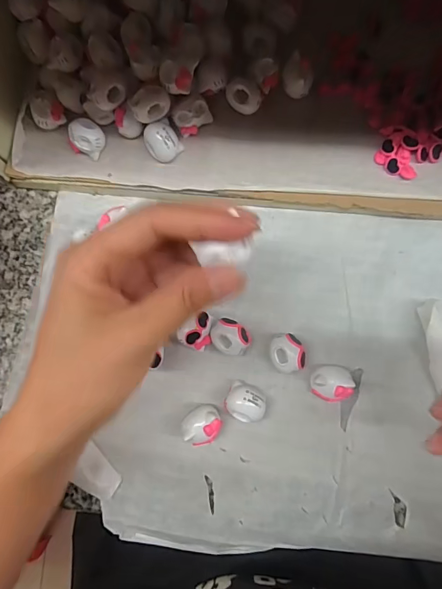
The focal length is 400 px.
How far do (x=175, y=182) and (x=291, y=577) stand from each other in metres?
0.269

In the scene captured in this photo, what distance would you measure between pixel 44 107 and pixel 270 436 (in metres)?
0.267

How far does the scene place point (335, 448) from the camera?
0.253 m

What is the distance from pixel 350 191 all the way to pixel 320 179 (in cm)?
2.1

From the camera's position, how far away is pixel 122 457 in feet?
0.855

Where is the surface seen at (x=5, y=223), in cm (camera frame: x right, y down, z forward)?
(-16.1, -5.3, 29.6)

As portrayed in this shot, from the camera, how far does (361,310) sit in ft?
0.873

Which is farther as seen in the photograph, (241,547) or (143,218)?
(241,547)

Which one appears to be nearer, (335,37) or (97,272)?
(97,272)

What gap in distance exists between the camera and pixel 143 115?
10.02 inches

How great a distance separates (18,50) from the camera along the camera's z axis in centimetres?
26.8

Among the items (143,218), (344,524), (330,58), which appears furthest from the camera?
(330,58)

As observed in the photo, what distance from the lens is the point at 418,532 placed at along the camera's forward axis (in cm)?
24.3

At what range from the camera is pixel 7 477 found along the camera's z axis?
166 millimetres

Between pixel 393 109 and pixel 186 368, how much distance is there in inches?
8.82

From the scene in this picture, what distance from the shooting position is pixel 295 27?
0.280 m

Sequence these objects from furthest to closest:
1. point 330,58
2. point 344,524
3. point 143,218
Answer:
1. point 330,58
2. point 344,524
3. point 143,218

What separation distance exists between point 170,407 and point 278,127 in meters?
0.208

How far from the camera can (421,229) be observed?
0.878ft

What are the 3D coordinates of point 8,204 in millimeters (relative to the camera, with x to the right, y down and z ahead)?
(-161, -68, 299)

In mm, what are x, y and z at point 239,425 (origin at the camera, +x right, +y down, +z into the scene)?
(12, 86, 259)

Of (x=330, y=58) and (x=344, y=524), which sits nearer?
(x=344, y=524)

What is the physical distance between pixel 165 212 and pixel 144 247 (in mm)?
16
